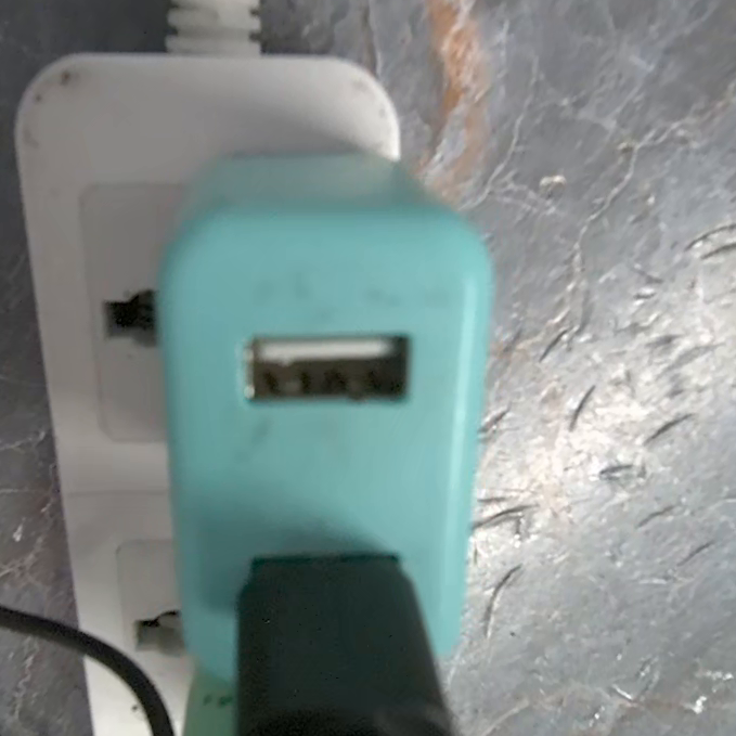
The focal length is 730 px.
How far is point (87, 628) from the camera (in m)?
0.128
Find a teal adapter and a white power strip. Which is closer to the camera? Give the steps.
Teal adapter: pixel (325, 281), depth ≈ 6.4 cm
White power strip: pixel (124, 118), depth ≈ 9.4 cm
Compare the depths: 6.4 < 9.4
Closer to the camera: teal adapter
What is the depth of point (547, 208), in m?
0.125
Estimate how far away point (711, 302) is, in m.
0.134
